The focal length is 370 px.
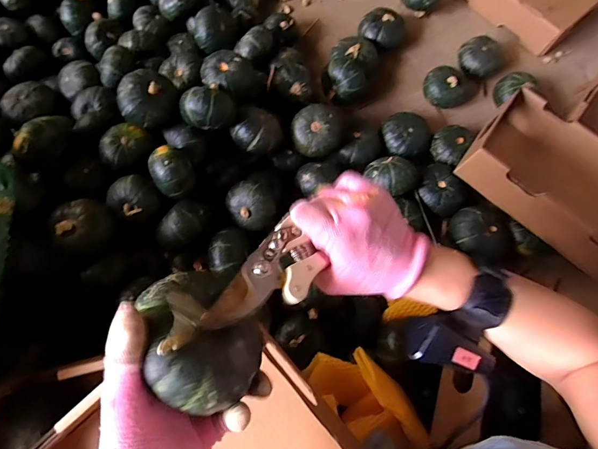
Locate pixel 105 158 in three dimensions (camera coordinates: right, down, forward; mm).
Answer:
(-288, -99, 522)

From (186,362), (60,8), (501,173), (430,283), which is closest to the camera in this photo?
(186,362)

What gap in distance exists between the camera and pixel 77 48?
67.4cm

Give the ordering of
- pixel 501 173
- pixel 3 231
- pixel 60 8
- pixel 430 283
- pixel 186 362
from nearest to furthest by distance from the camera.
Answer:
pixel 186 362 → pixel 430 283 → pixel 3 231 → pixel 501 173 → pixel 60 8

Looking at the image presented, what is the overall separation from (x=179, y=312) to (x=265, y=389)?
8.6 cm

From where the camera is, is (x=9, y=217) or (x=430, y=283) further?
(x=9, y=217)

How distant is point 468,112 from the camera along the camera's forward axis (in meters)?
0.719

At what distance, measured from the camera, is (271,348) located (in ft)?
1.204

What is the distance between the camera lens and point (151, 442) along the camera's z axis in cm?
23.2

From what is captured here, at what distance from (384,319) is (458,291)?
0.842 feet

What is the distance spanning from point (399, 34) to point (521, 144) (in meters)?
0.314

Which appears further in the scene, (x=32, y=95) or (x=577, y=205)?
(x=577, y=205)

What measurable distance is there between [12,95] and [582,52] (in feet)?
3.415

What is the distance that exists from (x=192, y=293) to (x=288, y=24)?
2.057 feet

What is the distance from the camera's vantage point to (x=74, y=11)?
0.656 metres

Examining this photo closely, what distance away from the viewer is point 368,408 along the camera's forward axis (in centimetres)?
50.6

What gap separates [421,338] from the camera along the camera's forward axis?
312mm

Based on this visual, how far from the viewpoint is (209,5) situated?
67.7cm

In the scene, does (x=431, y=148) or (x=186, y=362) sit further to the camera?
(x=431, y=148)

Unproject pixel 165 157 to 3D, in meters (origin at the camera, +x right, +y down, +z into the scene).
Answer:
(-0.184, -0.093, 0.487)

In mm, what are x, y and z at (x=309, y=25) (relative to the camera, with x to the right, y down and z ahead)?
(23, -431, 770)

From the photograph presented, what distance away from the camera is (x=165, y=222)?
515mm

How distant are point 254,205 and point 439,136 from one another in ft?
1.165
